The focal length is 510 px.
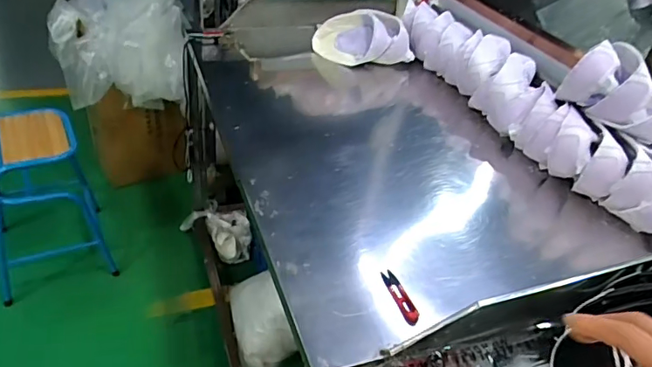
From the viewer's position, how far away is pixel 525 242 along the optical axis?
1137 mm

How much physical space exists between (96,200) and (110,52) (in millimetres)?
686

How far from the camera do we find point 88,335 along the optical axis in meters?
1.82

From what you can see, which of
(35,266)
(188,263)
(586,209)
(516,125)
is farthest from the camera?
(188,263)

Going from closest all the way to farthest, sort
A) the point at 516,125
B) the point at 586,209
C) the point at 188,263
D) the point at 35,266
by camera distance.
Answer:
1. the point at 586,209
2. the point at 516,125
3. the point at 35,266
4. the point at 188,263

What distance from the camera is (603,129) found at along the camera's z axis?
1.05 metres

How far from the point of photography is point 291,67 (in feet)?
6.09

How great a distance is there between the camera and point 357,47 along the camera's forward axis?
1.52 meters

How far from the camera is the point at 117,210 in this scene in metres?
2.12

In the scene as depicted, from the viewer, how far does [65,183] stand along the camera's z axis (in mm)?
1893

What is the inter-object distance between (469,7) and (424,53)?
300 mm

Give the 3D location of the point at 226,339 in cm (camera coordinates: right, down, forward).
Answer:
(-31.6, 49.5, 160.1)

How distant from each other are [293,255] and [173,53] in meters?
1.16

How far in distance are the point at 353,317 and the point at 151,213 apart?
5.197ft

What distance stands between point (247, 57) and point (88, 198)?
89.8 centimetres

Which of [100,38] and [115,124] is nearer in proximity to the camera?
[100,38]

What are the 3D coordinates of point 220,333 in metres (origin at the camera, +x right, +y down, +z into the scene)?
(-0.340, 0.482, 1.622)

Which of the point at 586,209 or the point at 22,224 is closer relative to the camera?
the point at 586,209

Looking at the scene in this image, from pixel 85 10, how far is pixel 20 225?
0.84 meters

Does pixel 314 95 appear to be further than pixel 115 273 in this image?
Yes

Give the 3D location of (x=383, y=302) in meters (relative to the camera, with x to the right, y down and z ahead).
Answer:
(0.088, 0.182, 0.774)

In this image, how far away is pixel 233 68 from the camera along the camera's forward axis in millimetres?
1864

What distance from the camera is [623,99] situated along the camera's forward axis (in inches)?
40.18
